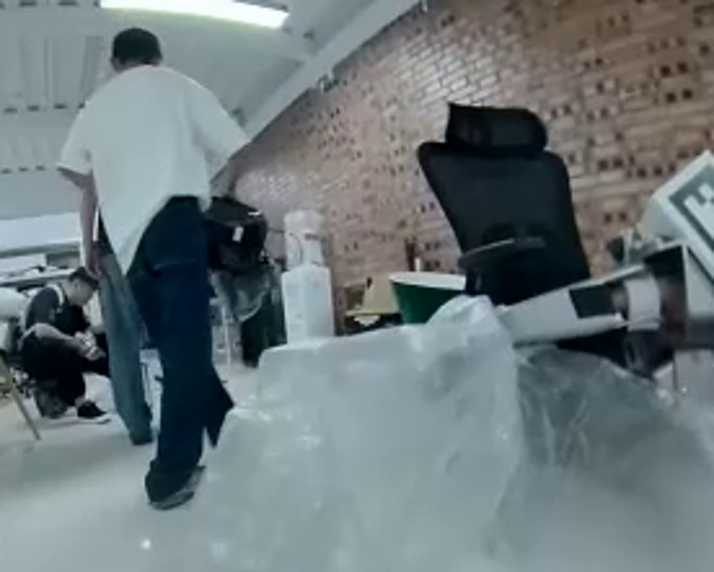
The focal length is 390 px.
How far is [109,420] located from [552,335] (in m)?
2.44

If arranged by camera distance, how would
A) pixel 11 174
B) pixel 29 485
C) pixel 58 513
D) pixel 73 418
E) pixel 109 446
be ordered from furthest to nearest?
pixel 11 174 → pixel 73 418 → pixel 109 446 → pixel 29 485 → pixel 58 513

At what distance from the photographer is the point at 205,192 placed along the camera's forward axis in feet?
3.70

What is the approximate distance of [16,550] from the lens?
601 mm

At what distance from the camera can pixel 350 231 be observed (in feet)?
10.39

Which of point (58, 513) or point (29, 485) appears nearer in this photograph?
point (58, 513)

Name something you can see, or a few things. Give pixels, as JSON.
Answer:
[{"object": "bag", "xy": [479, 446]}]

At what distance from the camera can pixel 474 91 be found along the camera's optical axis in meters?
2.33

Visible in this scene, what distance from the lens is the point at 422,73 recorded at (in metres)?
2.60

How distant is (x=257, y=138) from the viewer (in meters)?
4.27

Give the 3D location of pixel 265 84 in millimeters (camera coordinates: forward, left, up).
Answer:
(4073, 862, 2165)

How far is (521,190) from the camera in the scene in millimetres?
1226

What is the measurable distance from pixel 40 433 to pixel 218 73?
3633mm

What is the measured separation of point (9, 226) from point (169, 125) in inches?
219.49

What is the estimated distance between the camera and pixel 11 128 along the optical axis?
313.5 cm

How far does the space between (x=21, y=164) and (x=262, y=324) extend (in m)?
3.87

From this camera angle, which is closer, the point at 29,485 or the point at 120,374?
the point at 29,485

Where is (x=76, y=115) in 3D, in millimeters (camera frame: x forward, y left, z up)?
(3484, 2751, 1993)
